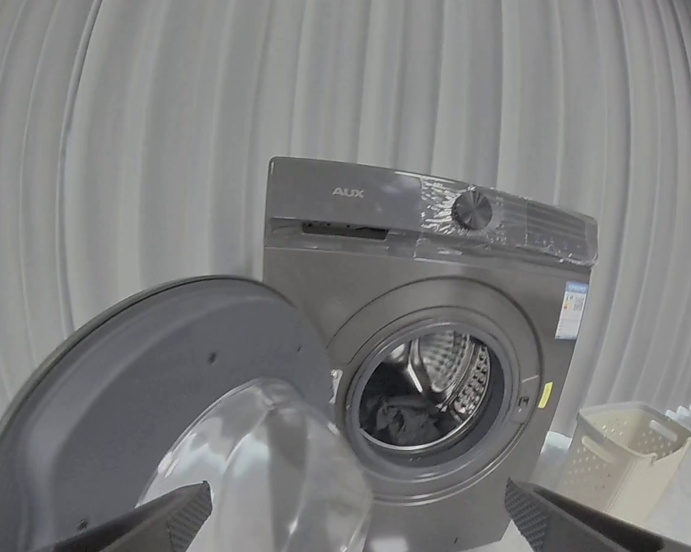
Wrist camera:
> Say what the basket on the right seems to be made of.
Plastic
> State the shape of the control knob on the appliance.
Round
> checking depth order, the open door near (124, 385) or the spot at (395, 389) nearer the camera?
open door near (124, 385)
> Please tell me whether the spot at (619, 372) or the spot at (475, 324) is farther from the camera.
spot at (619, 372)
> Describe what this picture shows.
A grey AUX front-loading washing machine stands open with dark fabric inside, in front of a pale curtain, with a light-coloured basket to its right and gripper fingers at the bottom edge.
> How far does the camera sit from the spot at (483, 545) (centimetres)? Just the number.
59
